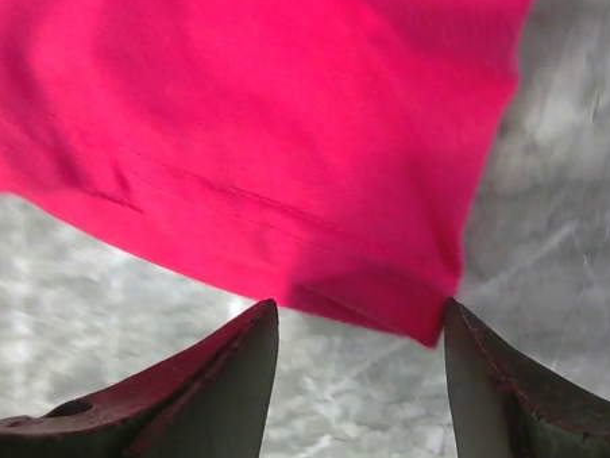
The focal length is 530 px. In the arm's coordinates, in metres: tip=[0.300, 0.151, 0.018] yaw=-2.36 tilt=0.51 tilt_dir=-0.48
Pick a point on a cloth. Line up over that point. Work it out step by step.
Cloth: at (401, 307)
Where the gripper would land: (363, 305)
Offset right in the image ~ 0.011 m
Offset up in the image ~ 0.000 m
Image right, in the arm's axes = (cos(yaw), sin(yaw)) = (cos(-2.36), sin(-2.36)) = (-0.710, -0.704)
Image up, in the arm's axes = (-sin(yaw), cos(yaw)) = (0.704, -0.710)
Move = offset right * image right + offset up * image up = 0.011 * (-0.710, -0.704) + 0.000 * (0.704, -0.710) = (-0.008, -0.008) m
Target = tip + move = (0.300, 0.151) + (-0.008, -0.008) = (0.292, 0.143) m
Distance to move = sqrt((-0.008)**2 + (-0.008)**2) = 0.011 m
Lined up before the move (within 0.02 m)? 0.011 < 0.02, so yes
